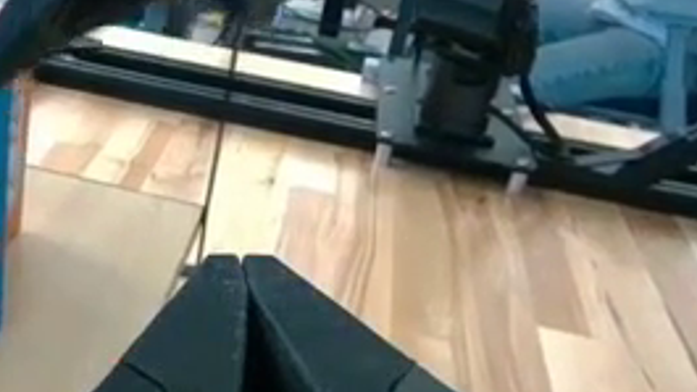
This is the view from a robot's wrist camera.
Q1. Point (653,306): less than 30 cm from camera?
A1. no

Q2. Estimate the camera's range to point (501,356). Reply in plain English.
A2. The z-distance from the camera to point (501,356) is 52.1 cm.

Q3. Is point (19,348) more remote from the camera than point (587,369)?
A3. no

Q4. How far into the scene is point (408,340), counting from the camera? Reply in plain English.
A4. Measured from the camera, point (408,340) is 51.2 cm away.

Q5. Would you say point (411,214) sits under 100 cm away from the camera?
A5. yes

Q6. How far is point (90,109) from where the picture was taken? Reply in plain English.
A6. From where the picture was taken, point (90,109) is about 69.7 cm away.

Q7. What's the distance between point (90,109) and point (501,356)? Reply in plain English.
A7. The actual distance between point (90,109) and point (501,356) is close to 38.6 cm.

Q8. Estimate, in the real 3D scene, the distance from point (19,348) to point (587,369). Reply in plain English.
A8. Taking depth into account, point (19,348) and point (587,369) are 32.5 cm apart.

